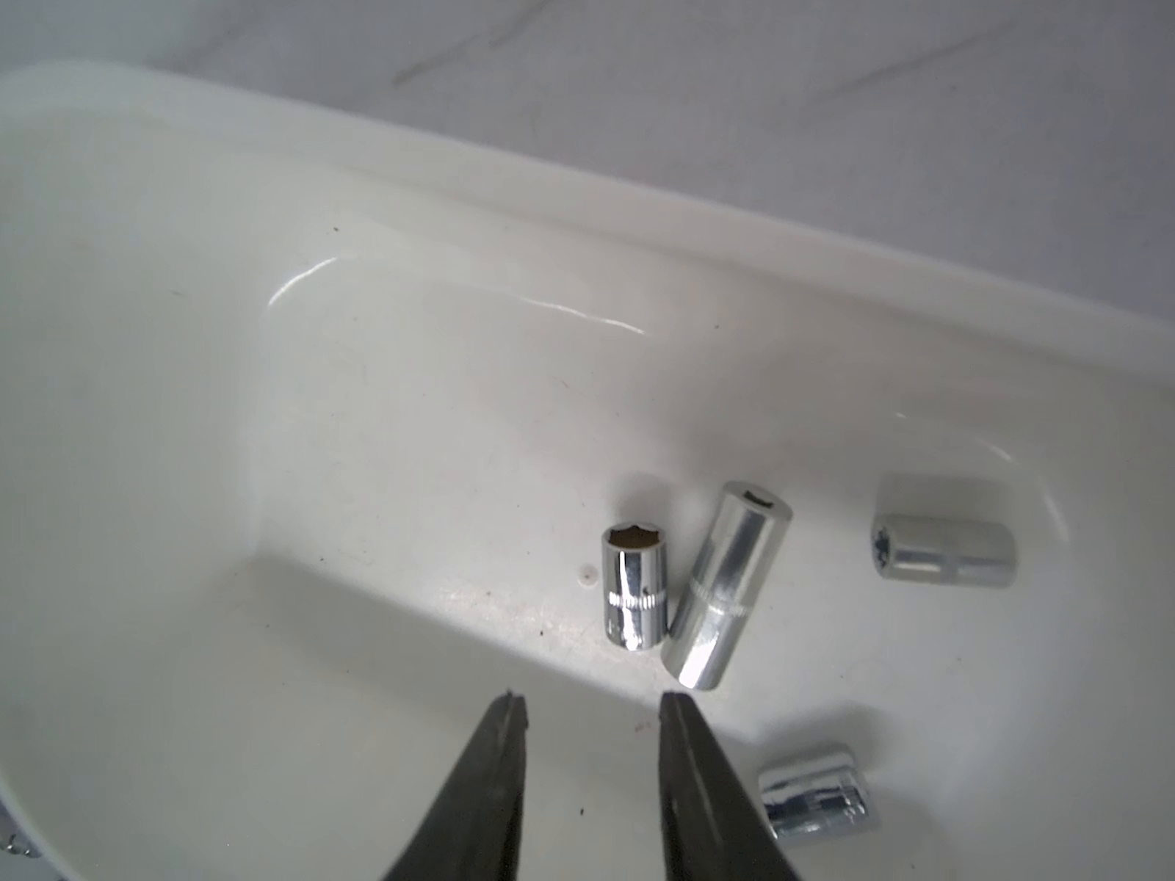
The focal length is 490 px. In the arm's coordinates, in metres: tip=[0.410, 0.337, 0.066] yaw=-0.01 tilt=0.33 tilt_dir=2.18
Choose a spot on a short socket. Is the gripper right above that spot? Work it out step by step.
Short socket: at (633, 542)
Spot straight below the gripper: (624, 619)
Error right in the picture ≈ 0.002 m
Error up in the picture ≈ 0.021 m
Picture right, in the arm's axes = (cos(yaw), sin(yaw)) = (cos(-0.01), sin(-0.01)) = (1.000, -0.010)
Picture up, in the arm's axes = (-sin(yaw), cos(yaw)) = (0.010, 1.000)
Move = error right × picture right + error up × picture up = 0.002 × (1.000, -0.010) + 0.021 × (0.010, 1.000) = (0.002, 0.021) m
New position = tip + move = (0.410, 0.337) + (0.002, 0.021) = (0.412, 0.358) m
Distance to move = √(0.002² + 0.021²) = 0.021 m
Lined up (within 0.02 m)? 0.021 ≥ 0.02, so no
